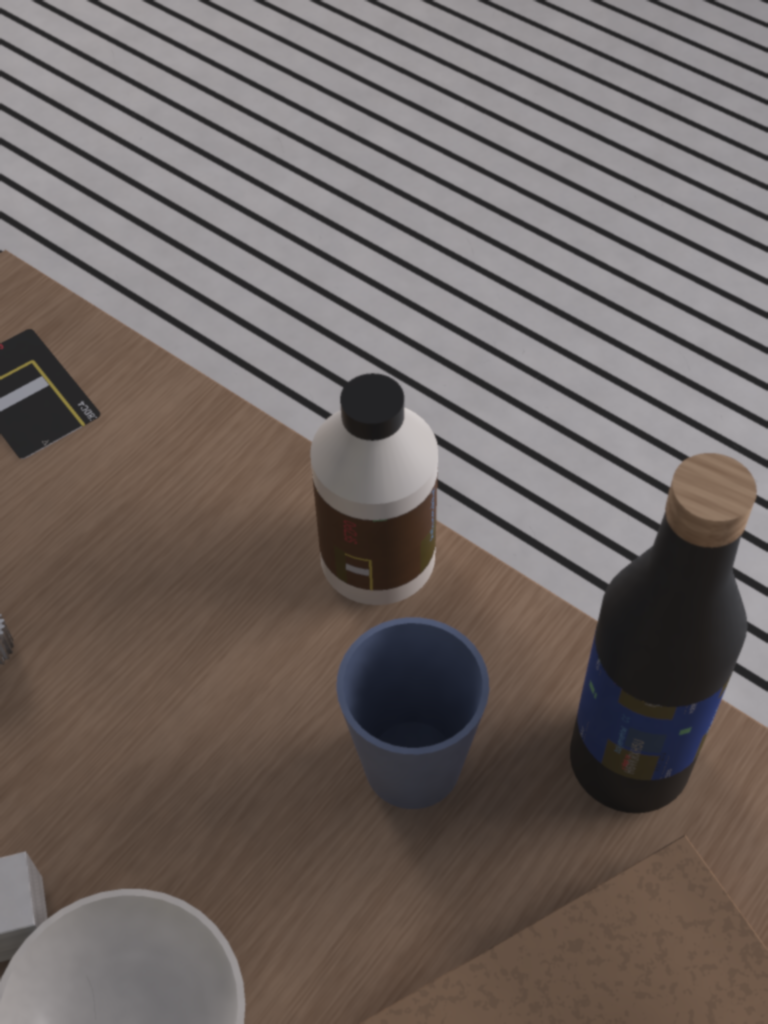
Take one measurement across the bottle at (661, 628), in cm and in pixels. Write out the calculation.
Actual span ≈ 5.9 cm
Opposite edges: (601, 604), (737, 659)
Span in pixels = √((737 - 601)² + (659 - 604)²) = 147 px
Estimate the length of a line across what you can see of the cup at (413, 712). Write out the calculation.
Actual span ≈ 6.5 cm
Opposite edges: (337, 683), (474, 735)
Span in pixels = √((474 - 337)² + (735 - 683)²) = 147 px
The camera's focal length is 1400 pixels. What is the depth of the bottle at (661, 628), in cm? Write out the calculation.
Distance from the camera = focal length · actual span / span in pixels = 1400 · 5.9 / 147 = 56.2 cm
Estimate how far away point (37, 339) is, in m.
0.85
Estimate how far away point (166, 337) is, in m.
1.82
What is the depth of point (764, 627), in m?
1.57
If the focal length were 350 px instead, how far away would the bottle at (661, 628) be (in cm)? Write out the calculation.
Distance from the camera = focal length · actual span / span in pixels = 350 · 5.9 / 147 = 14.0 cm
